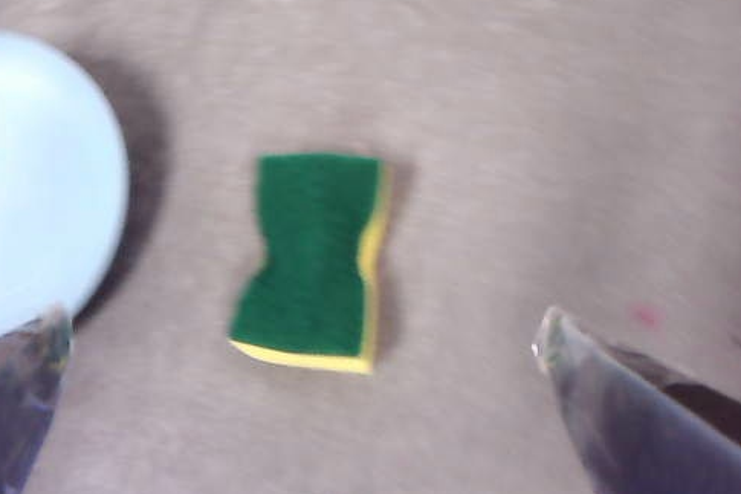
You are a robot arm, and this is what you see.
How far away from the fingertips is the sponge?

18.8 cm.

